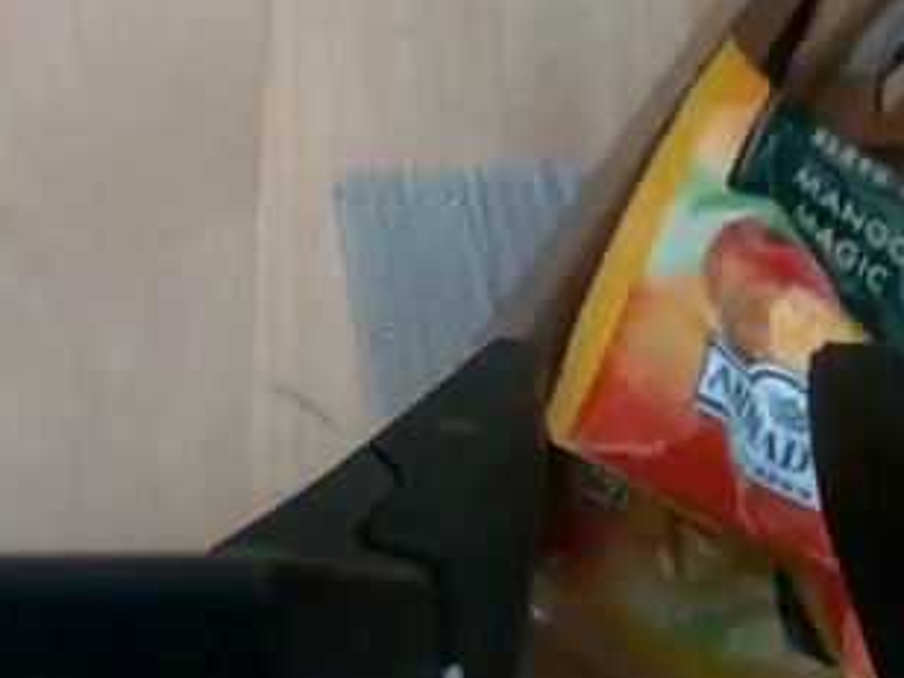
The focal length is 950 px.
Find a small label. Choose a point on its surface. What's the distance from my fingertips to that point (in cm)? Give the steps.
Where the fingertips would meet: pixel (678, 362), depth ≈ 10.9 cm
Small label: pixel (752, 397), depth ≈ 11.4 cm
Forward = object depth − fingertip depth = 11.4 − 10.9 = 0.5 cm
Right of the fingertips ≈ 0.9 cm
Down from the fingertips ≈ 0.5 cm
Straight-line distance = √(forward² + right² + down²) = √(0.5² + 0.9² + 0.5²) = 1.1 cm
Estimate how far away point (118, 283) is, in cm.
15.1
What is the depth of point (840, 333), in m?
0.120
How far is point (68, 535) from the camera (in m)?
0.135
